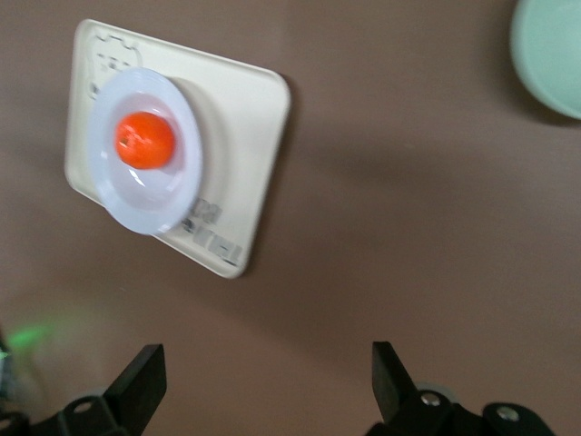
Hey, which is nearer the camera, the point at column 24, row 256 or the point at column 105, row 170?

the point at column 105, row 170

How far apart, point to point, are the point at column 107, row 337 and the point at column 44, row 322? A rough figure will do.

0.22 m

Based on this photo, what's the distance between the point at column 222, row 191 and the point at column 194, row 241? A rough figure will do.

0.09 m

I'm trying to figure out how much farther back the point at column 44, row 322 is than the point at column 107, row 337. Any idea? A rough figure will do.

0.10 m

Can you tell me whether the point at column 222, row 191 or the point at column 484, row 303 is closer to the camera?

the point at column 484, row 303

Could you estimate how far the point at column 194, row 241 is from the camera? A rough figure will do.

0.50 m

how far away is the point at column 484, row 303 from the point at column 24, row 256
A rough figure will do.

0.85 m

